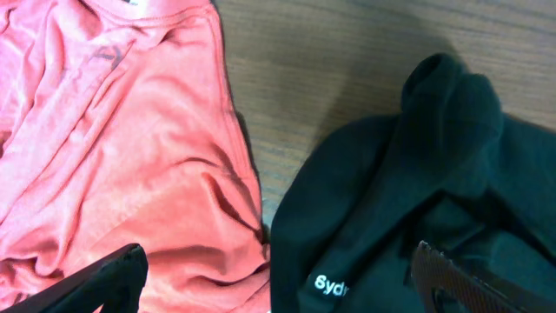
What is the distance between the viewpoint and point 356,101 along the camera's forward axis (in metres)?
0.238

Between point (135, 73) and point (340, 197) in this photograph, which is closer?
point (340, 197)

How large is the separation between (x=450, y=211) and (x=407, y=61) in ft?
0.410

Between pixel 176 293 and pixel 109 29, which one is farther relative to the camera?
pixel 109 29

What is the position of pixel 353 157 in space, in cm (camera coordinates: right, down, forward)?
(5.6, 0.1, 21.6)

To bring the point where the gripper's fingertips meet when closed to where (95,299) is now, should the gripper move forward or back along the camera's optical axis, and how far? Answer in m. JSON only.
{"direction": "back", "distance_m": 0.025}

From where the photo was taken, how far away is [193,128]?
0.814 feet

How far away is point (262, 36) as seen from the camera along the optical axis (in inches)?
9.85

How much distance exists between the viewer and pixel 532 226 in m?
0.207

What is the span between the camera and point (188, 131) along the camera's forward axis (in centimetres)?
24.9

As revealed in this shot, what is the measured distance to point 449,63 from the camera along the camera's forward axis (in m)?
0.207

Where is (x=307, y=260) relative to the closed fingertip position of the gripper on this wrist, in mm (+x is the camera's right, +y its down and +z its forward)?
(22, 45, 117)

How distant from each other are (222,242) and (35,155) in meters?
0.194

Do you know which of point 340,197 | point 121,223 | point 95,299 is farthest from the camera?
point 121,223

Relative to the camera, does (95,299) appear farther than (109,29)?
No

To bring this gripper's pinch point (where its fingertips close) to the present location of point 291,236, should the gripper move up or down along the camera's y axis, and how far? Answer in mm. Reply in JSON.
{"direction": "down", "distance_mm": 27}

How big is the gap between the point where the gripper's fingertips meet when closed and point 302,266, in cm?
12.9

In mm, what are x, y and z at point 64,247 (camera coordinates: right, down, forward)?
(-193, 81, 250)

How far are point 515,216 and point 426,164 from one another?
83 millimetres

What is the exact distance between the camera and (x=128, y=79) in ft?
0.843

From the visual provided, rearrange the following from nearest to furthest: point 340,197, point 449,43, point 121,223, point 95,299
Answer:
point 95,299, point 340,197, point 449,43, point 121,223

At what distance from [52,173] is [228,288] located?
0.638 feet

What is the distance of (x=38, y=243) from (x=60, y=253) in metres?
0.024

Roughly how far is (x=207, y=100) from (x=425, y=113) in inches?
6.87

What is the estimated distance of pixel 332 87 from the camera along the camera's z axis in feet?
0.791

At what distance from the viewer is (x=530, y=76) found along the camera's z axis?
0.223 metres

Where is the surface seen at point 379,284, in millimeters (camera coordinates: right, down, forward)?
(71, 92, 203)
